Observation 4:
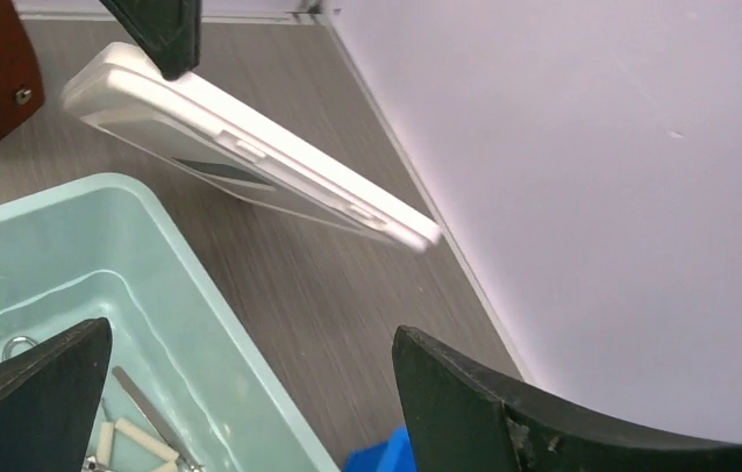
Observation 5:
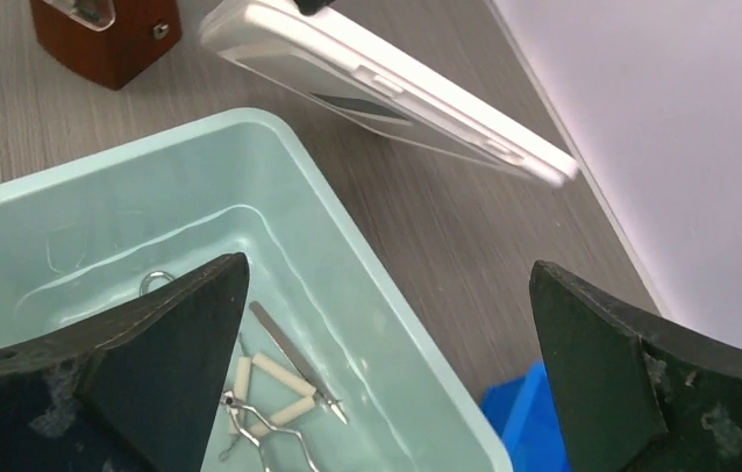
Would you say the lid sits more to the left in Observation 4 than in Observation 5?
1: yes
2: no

1

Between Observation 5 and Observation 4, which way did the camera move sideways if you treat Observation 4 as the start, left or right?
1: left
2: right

1

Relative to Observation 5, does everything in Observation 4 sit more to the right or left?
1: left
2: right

1

